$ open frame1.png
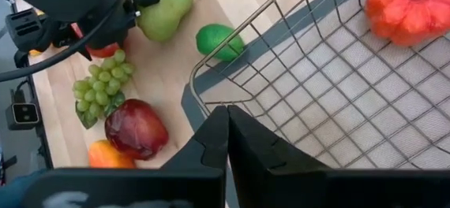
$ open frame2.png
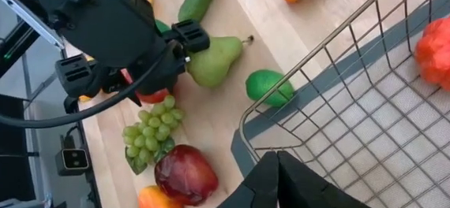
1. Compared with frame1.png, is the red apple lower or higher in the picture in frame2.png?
lower
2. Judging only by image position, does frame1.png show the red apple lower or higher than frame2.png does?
higher
